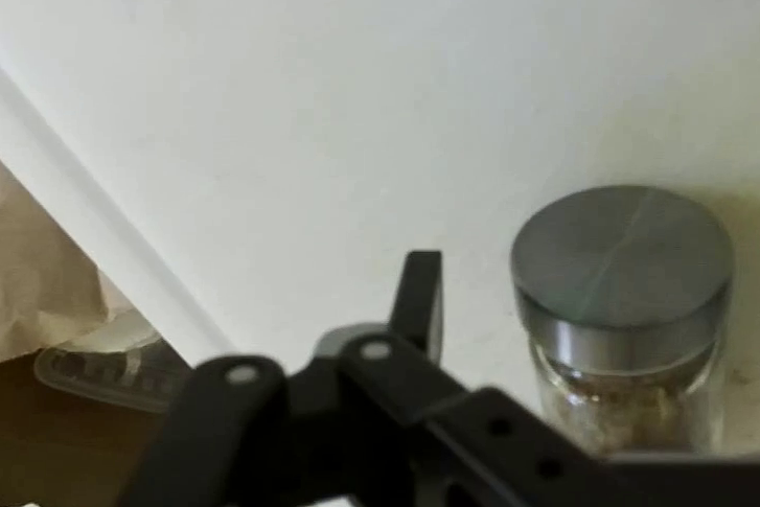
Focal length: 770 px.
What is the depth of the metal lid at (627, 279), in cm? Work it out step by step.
Physical size ≈ 4.3 cm
Endpoints: (513, 279), (731, 279)
Size in pixels = 731 − 513 = 218 px
Distance = focal length × physical size / size in pixels = 770 × 4.3 / 218 = 15.2 cm
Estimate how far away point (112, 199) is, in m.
0.202
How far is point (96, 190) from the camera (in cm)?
20.1
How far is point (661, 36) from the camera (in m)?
0.154
